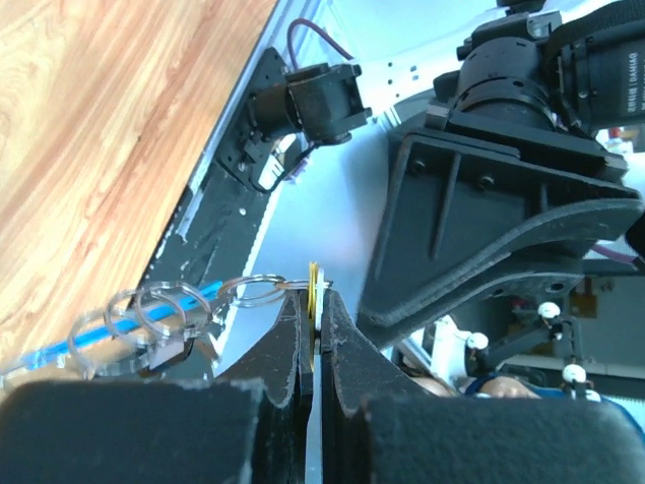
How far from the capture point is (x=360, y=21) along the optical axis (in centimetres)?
80.6

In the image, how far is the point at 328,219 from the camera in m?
0.72

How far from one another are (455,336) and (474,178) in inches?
37.29

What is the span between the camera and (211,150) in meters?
0.51

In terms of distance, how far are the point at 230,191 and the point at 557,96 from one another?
0.37 meters

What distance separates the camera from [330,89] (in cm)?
47.5

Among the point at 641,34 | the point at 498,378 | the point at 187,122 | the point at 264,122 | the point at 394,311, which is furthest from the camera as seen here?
the point at 498,378

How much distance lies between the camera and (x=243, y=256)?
1.773 ft

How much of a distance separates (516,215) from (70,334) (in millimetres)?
344

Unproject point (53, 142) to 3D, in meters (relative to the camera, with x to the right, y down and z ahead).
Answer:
(-0.223, -0.082, 0.360)

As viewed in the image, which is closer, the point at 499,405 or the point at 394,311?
the point at 499,405

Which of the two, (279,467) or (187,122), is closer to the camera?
(279,467)

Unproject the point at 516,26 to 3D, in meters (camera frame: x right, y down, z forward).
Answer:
(0.123, -0.136, 0.277)

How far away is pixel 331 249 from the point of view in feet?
2.37

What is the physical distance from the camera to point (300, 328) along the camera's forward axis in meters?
0.10

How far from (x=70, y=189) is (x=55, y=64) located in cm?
10.4

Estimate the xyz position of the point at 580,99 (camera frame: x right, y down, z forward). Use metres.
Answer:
(0.139, -0.077, 0.236)

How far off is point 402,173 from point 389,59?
0.34 meters

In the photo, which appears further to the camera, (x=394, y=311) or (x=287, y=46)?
(x=287, y=46)

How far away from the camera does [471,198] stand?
18.9cm

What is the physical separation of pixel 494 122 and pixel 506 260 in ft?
0.21

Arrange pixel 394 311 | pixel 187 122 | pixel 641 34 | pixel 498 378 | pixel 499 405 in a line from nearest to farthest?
pixel 499 405, pixel 394 311, pixel 641 34, pixel 187 122, pixel 498 378

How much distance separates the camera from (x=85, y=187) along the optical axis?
382 millimetres
